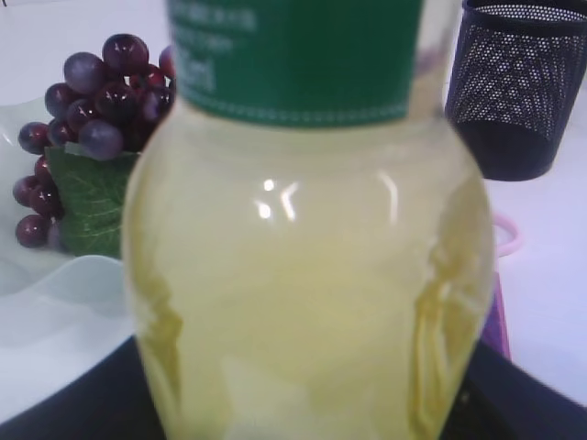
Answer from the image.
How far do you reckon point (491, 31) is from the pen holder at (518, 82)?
Approx. 1.4 inches
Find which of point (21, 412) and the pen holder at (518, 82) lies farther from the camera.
The pen holder at (518, 82)
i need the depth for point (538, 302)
Approx. 8.7 inches
